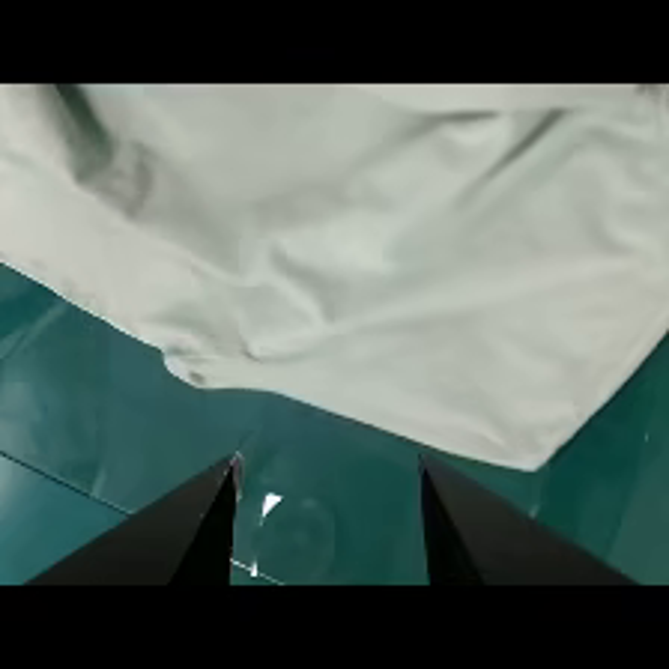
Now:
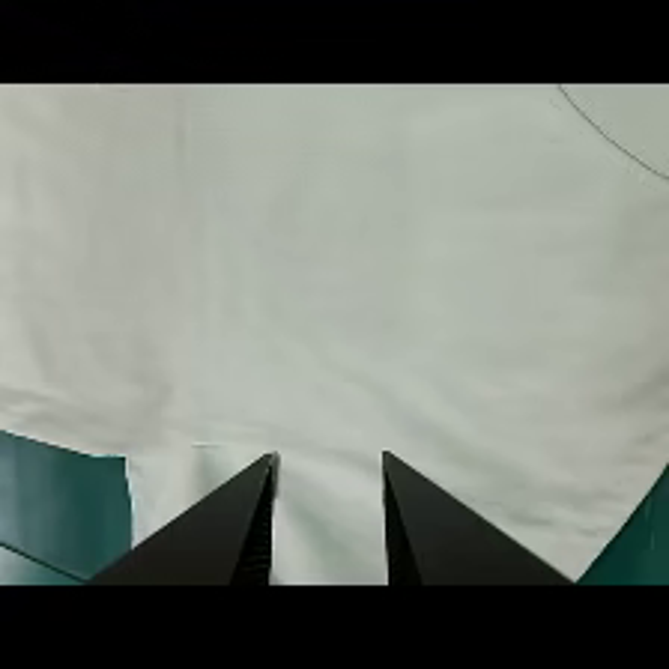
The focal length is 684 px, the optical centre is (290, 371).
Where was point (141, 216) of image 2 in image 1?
[247, 273]
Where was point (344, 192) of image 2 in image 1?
[412, 279]
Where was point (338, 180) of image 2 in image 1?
[409, 271]
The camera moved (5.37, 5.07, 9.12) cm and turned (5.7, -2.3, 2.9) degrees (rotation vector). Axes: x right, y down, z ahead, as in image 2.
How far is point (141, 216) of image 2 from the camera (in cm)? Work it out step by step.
In image 1: (247, 273)
Lens distortion: small
Without the rotation = (247, 273) rotated by (-5.7, 2.3, -2.9) degrees = (272, 343)
Parallax in x = 272 - 141 = 131 px
Pixels from centre = 272 - 290 = -18 px
Depth = (focal length × move right - pixels from centre × move ahead) / parallax = (684 × 5.37 - (-18) × 9.12) / 131 = (3673.08 - (-164.16)) / 131 = 3837.24 / 131 = 29.3 cm
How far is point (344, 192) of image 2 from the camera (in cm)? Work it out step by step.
In image 1: (412, 279)
Lens distortion: small
Without the rotation = (412, 279) rotated by (-5.7, 2.3, -2.9) degrees = (436, 340)
Parallax in y = 340 - 192 = 148 px
Pixels from centre = 340 - 371 = -31 px
Depth = (focal length × move down - pixels from centre × move ahead) / parallax = (684 × 5.07 - (-31) × 9.12) / 148 = (3467.88 - (-282.72)) / 148 = 3750.6 / 148 = 25.3 cm
